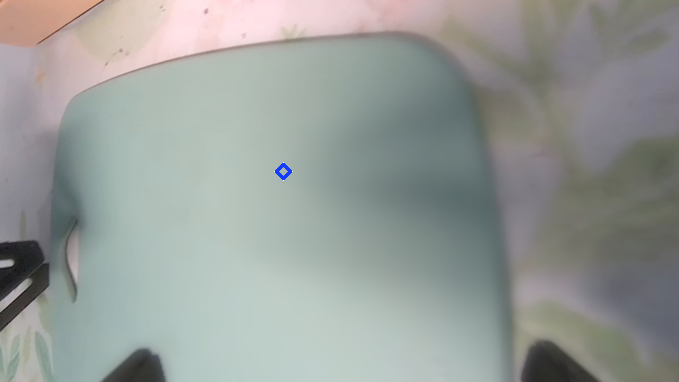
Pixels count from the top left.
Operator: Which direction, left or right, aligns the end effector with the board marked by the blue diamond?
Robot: left
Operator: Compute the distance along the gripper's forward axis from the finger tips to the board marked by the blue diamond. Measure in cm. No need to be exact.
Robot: 9
